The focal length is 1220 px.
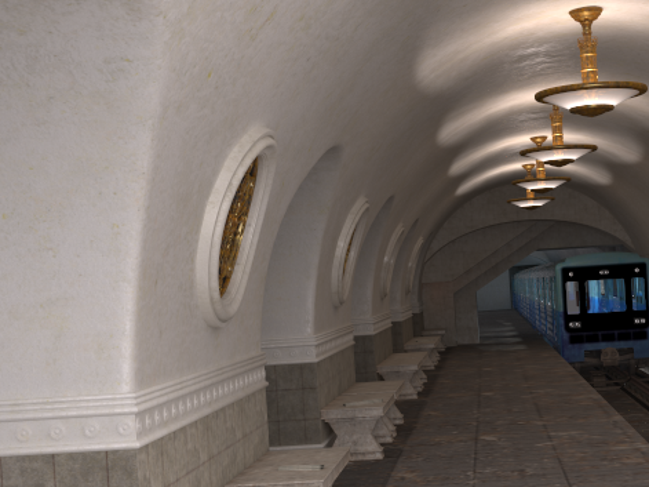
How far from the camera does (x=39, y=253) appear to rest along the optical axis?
5792 mm

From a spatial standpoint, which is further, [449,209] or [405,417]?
[449,209]

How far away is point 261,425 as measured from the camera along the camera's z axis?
8791 mm

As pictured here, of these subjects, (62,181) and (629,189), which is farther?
(629,189)

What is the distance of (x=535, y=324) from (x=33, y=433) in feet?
118

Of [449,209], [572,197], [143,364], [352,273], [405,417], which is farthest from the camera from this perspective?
[572,197]

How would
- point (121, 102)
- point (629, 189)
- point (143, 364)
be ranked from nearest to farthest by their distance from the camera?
point (121, 102)
point (143, 364)
point (629, 189)

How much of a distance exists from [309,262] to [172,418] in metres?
5.34

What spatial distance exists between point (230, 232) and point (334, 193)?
3959mm

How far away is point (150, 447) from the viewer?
236 inches

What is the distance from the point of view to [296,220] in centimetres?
1150

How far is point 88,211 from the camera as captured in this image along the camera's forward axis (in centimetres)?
570

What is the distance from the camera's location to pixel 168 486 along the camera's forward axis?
6262mm

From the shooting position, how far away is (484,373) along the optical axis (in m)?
21.7

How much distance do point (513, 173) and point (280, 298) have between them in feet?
52.1

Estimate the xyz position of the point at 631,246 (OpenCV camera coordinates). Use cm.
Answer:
(754, 6, 2947)

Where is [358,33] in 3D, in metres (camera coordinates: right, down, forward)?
(0.23, -1.37, 8.06)

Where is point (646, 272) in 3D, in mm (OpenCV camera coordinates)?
(7190, 638, 26746)

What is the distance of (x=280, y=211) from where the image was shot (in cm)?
905

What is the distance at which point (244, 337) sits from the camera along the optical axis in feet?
27.6

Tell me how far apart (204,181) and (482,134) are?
11.9m

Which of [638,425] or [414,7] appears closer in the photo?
[414,7]

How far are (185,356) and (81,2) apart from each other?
98.5 inches
